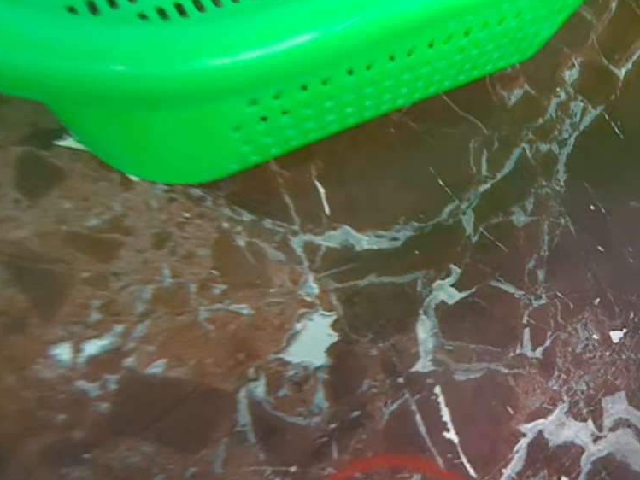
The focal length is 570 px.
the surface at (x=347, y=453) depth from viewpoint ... 7.2 inches
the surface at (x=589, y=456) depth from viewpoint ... 7.3 inches
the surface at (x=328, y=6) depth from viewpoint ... 5.1 inches
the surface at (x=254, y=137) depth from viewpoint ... 7.4 inches
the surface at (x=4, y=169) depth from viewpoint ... 8.5 inches
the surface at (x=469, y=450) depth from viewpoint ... 7.2 inches
